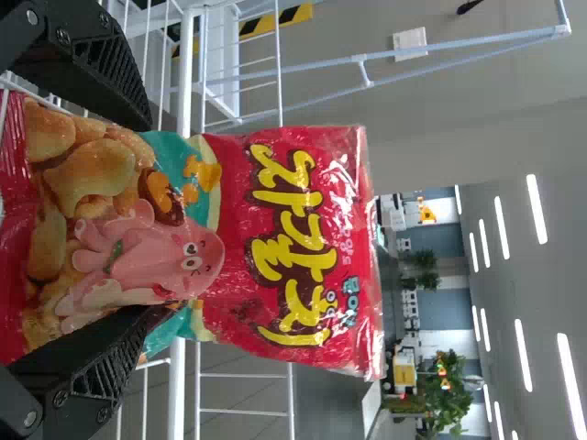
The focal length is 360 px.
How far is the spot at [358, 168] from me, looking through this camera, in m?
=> The camera is 0.254 meters from the spot at [358, 168].
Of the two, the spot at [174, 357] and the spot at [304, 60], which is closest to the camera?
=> The spot at [174, 357] is in front.
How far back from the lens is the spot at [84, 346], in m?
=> Roughly 0.129 meters from the viewpoint.
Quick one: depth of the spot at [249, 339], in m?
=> The spot at [249, 339] sits about 0.200 meters away.
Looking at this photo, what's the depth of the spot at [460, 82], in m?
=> Approximately 1.264 meters.
